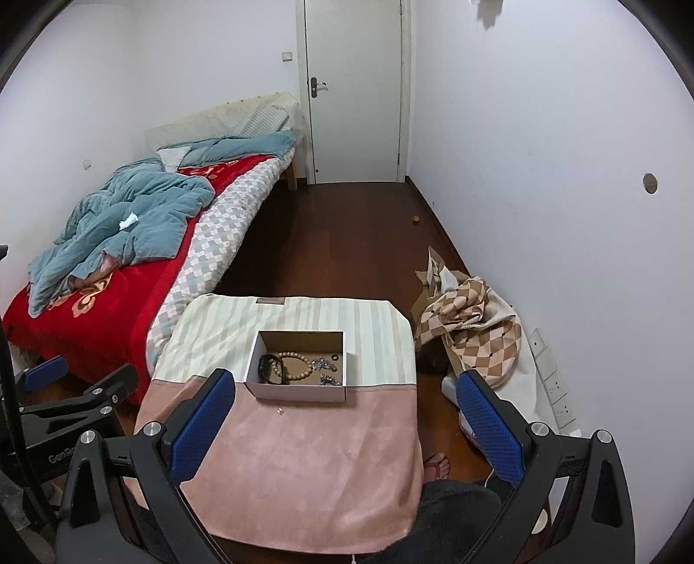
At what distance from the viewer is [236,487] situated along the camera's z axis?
1.141ft

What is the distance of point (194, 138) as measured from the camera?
1.839 m

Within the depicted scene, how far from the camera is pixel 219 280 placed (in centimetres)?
82.3

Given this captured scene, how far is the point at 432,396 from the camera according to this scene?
3.005ft

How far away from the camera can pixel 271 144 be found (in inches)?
65.06

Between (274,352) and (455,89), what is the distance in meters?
1.552

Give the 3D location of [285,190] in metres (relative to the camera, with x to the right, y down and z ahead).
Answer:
(-0.555, -0.969, 2.321)

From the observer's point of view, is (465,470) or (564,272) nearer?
(564,272)

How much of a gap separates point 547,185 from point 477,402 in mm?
879

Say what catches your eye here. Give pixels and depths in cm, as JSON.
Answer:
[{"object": "sandal", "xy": [436, 464], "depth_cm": 69.4}]

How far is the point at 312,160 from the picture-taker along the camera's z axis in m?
2.236

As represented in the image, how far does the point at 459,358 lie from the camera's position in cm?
77.9

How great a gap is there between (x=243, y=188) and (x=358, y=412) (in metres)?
1.179

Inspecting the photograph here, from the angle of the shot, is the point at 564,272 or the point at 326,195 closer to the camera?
the point at 564,272

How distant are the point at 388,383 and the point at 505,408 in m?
0.445

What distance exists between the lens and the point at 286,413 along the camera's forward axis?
18.17 inches

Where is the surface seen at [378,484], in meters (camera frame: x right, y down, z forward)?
(0.055, 0.316, 0.361)

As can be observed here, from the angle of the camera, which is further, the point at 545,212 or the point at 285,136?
the point at 285,136
